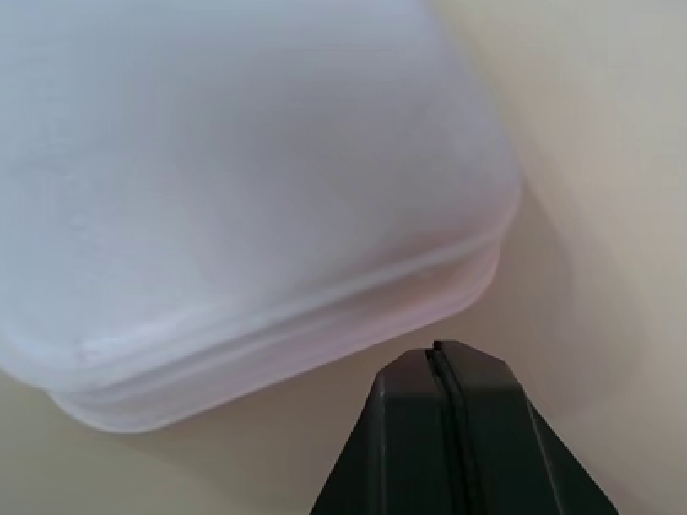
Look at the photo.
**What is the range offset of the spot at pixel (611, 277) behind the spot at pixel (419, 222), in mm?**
21 mm

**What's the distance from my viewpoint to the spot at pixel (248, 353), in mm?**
87 mm

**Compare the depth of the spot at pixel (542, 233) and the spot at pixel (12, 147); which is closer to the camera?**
The spot at pixel (12, 147)

